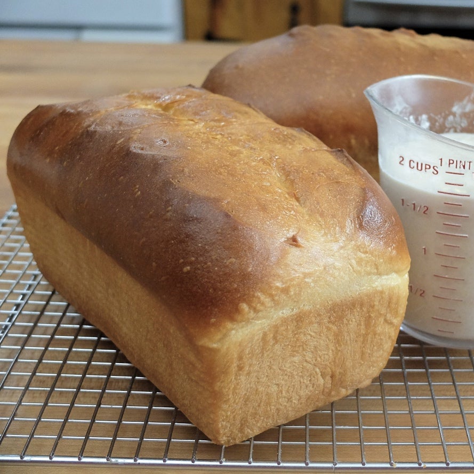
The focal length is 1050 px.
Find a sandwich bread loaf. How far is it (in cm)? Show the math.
Pixel: (215, 250)
Endpoints: (19, 125), (384, 359)
Apparent size = √((384 - 19)² + (359 - 125)²) = 434 px
Physical size ≈ 19.4 cm
Distance = focal length × physical size / apparent size = 1050 × 19.4 / 434 = 46.9 cm
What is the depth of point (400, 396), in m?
0.50
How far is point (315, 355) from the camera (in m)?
0.47
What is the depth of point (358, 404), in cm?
49.4
